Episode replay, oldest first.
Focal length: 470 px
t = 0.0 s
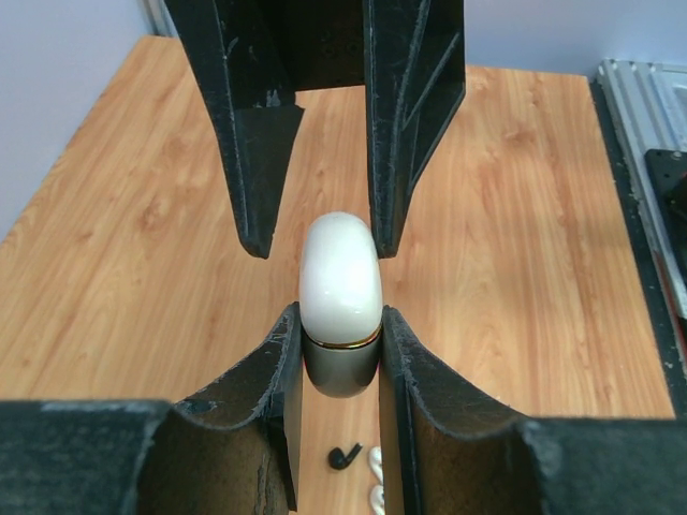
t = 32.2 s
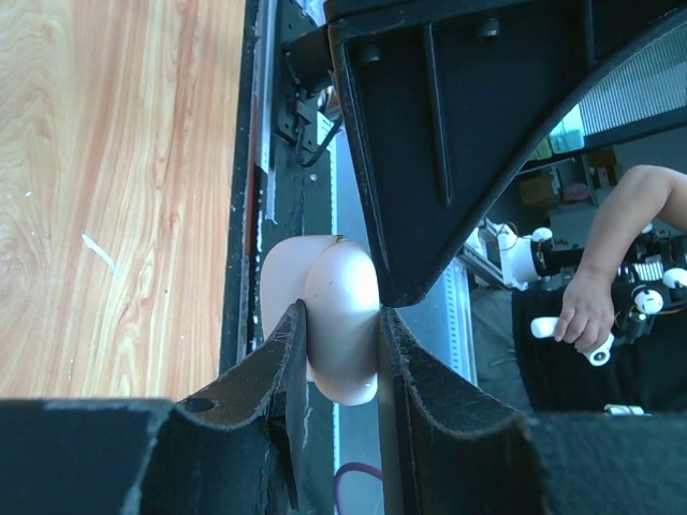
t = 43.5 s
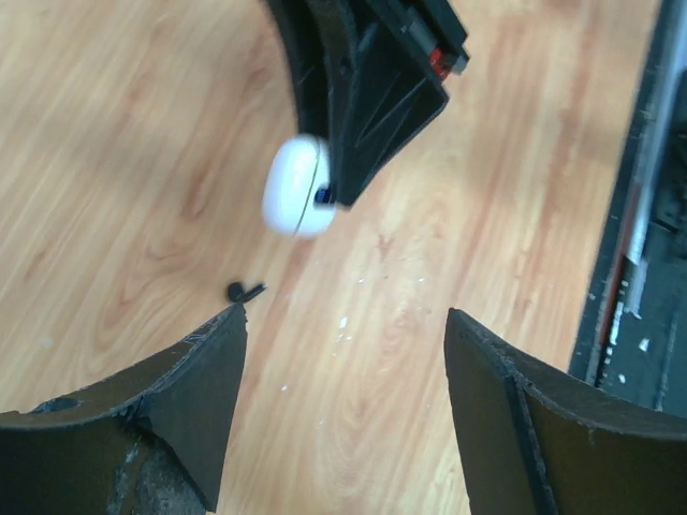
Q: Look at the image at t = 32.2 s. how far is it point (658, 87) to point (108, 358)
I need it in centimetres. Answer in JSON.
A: {"estimate_cm": 458.9}
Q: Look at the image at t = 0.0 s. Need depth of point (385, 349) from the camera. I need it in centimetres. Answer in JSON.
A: {"estimate_cm": 11.9}
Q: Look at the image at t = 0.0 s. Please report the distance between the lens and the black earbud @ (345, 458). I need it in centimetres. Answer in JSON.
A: {"estimate_cm": 38.7}
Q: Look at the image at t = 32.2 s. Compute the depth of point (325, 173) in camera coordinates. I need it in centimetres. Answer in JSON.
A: {"estimate_cm": 57.0}
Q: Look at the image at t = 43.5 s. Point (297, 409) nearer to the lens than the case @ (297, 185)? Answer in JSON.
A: {"estimate": false}
